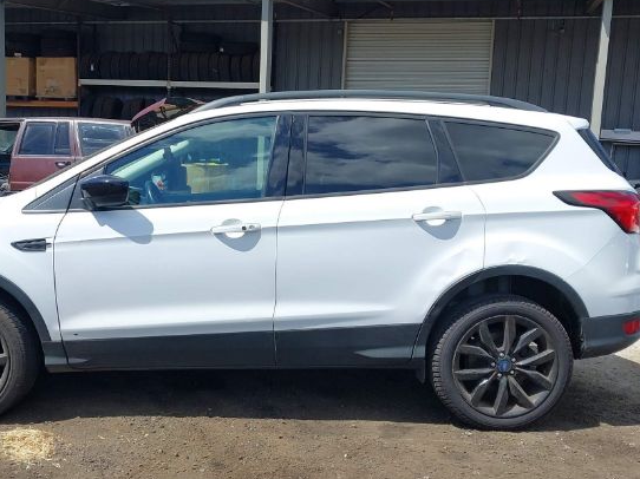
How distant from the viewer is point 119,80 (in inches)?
685

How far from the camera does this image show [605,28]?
11.7m

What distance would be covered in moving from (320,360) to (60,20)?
16813mm

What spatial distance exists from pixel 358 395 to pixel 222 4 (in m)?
13.9

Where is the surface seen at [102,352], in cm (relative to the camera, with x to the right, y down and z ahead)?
(-121, 62, 429)

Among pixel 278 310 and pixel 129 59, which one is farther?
pixel 129 59

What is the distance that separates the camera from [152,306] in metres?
4.28

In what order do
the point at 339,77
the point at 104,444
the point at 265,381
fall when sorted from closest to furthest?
the point at 104,444 → the point at 265,381 → the point at 339,77

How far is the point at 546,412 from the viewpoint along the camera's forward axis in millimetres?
4502

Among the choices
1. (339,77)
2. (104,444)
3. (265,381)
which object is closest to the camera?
(104,444)

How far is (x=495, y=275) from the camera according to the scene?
14.4 ft

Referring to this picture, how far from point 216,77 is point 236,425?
13.1 m

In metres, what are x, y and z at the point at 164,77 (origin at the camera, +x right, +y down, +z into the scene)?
(-3.40, -3.55, 17.19)

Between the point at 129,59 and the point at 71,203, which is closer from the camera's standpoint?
the point at 71,203

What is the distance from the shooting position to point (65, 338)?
4.27 m

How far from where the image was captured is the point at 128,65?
17.6m

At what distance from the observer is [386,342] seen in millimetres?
4393

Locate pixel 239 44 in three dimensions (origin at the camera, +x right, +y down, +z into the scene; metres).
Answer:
(-1.79, -4.31, 17.45)

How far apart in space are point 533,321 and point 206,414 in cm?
195

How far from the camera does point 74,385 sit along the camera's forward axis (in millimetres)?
4979

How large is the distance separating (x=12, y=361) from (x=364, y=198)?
7.01 feet

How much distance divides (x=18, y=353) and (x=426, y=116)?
104 inches

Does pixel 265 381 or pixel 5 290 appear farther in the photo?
pixel 265 381
